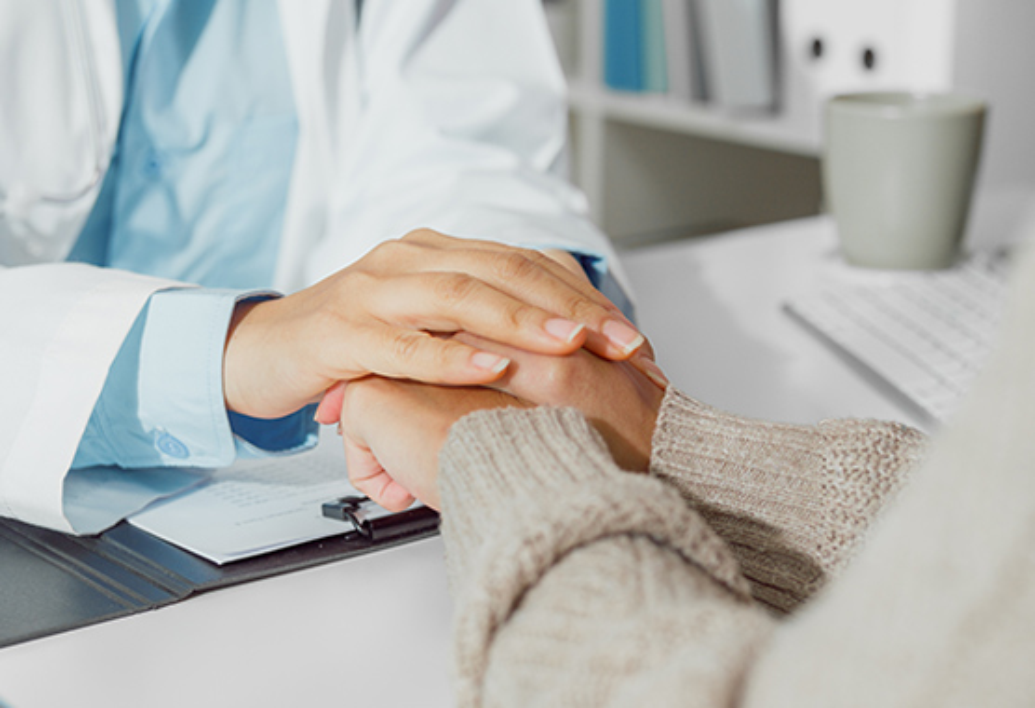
width of the green ceramic mug located at column 901, row 176 - 9.1 centimeters.
viewer distance to the black clipboard clip located at column 380, row 518 - 65.9 centimeters.
